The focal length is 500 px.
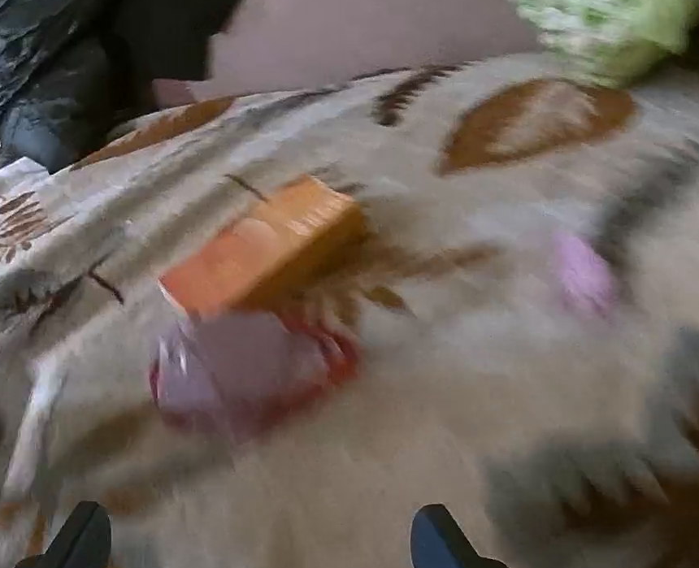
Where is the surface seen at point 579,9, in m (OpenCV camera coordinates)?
(0.172, -0.203, 0.294)

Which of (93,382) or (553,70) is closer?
(93,382)

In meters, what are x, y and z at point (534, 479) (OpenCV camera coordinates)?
(0.063, 0.060, 0.147)

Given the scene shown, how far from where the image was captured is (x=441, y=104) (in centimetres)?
34.6

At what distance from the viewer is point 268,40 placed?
0.44m

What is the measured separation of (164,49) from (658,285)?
18.82 inches

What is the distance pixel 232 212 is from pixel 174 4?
29.4cm

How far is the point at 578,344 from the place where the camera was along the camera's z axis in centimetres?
17.9

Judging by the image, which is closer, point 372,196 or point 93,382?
point 93,382

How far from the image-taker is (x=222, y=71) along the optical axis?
0.46 m

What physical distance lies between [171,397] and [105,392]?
0.07 m

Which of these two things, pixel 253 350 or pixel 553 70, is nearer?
pixel 253 350

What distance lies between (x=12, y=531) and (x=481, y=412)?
0.21m

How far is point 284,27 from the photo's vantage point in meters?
0.43

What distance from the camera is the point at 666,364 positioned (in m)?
0.16

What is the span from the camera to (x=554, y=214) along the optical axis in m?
0.23

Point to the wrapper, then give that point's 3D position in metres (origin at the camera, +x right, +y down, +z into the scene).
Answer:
(245, 375), at (-0.037, 0.033, 0.175)

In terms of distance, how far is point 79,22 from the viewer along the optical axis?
1.352 ft

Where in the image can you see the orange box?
(270, 244)

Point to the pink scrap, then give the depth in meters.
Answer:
[583,277], 0.185 meters
